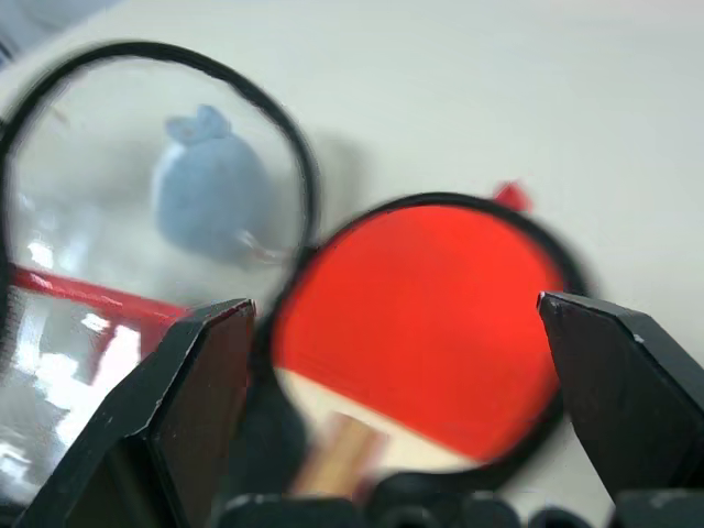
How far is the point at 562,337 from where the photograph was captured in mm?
93

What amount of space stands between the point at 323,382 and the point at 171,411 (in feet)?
0.548

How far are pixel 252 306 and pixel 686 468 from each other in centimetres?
8.5

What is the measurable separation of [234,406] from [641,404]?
7.3 cm

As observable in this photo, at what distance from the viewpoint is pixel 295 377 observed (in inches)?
8.93

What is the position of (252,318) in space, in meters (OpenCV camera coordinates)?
(-0.023, 0.013, 0.105)

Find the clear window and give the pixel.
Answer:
(94,143)

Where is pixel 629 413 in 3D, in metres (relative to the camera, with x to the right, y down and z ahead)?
(0.047, 0.025, 0.071)

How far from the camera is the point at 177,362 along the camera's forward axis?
69 mm

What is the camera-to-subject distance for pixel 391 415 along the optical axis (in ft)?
0.682

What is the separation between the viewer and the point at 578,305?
8.8cm

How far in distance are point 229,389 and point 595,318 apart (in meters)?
0.072

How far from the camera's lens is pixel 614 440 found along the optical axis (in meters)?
0.074

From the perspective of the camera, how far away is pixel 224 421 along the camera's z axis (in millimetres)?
82

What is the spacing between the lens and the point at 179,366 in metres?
0.068
